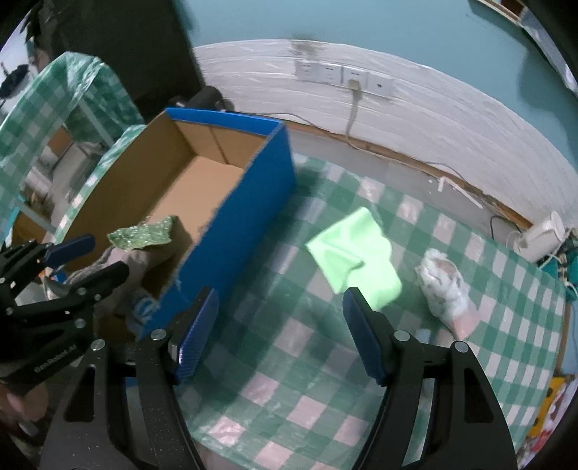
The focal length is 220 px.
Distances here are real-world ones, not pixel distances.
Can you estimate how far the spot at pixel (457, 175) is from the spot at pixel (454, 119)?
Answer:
Looks like 252 mm.
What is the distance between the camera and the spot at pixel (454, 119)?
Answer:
About 482 mm.
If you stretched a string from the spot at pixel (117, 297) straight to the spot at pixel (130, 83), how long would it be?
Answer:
Roughly 849 mm.
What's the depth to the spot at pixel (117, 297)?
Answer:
Somewhere near 174 mm.
